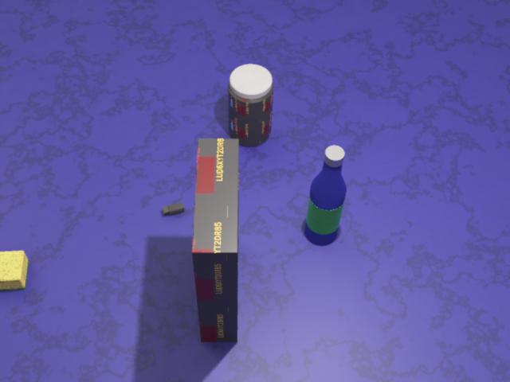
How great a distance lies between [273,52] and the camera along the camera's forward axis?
1564mm

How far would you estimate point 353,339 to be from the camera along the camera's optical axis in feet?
3.85

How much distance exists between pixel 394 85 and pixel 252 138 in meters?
0.35

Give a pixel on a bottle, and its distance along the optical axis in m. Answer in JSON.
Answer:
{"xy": [326, 200], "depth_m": 1.163}

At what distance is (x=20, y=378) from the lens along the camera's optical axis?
3.689 feet

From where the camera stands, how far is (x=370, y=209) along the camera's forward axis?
132.6 centimetres

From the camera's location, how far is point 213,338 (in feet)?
3.79

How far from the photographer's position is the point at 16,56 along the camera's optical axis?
5.060ft

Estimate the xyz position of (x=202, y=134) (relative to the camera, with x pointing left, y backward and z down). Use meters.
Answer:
(0.104, -1.424, -0.112)

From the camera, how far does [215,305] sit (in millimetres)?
1056

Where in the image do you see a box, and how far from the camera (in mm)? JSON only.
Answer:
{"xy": [217, 239], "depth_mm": 944}

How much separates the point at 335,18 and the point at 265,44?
0.18 metres

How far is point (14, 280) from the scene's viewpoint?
3.890 feet

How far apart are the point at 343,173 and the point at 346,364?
1.273 ft

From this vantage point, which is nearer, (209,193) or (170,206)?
(209,193)

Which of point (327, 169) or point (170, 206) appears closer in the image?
point (327, 169)

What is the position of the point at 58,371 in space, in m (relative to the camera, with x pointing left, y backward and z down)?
(0.313, -1.132, 0.287)

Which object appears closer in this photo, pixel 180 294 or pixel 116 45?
pixel 180 294

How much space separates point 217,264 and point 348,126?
591 millimetres
